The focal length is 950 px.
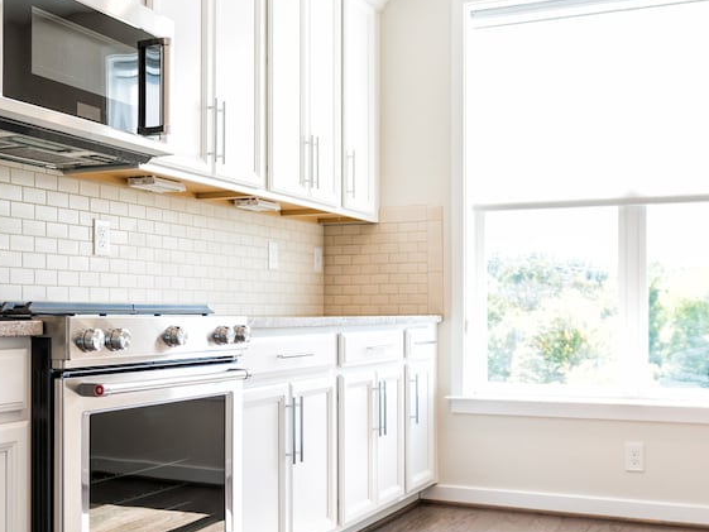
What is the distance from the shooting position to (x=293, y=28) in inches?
145

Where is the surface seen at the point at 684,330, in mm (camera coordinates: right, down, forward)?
(1421, 277, 4078)

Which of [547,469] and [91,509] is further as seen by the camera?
[547,469]

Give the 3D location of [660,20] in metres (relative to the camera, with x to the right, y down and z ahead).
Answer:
(1.35, -1.08, 4.14)

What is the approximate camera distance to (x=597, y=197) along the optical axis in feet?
13.8

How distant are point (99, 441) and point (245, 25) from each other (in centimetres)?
175

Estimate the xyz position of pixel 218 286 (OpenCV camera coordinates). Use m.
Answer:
(-0.53, 0.08, 3.71)

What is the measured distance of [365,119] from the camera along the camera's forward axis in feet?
14.4

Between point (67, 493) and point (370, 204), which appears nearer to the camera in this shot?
point (67, 493)

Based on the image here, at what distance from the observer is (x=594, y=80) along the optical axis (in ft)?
13.9

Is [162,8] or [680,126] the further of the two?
[680,126]

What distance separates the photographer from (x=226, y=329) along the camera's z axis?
258 cm

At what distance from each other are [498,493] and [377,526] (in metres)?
0.68

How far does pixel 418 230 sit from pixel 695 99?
1354 millimetres

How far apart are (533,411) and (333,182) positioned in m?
1.35

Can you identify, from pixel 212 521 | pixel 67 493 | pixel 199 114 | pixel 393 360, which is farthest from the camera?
pixel 393 360

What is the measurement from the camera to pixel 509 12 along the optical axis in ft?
14.4

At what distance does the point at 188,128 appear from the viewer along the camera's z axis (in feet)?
9.78

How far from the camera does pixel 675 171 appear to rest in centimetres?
409

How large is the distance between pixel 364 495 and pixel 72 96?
1.91 meters

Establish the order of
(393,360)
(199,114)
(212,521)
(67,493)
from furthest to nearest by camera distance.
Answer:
(393,360) → (199,114) → (212,521) → (67,493)

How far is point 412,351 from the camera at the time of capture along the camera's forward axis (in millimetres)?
4074

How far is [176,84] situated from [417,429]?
1.94 meters
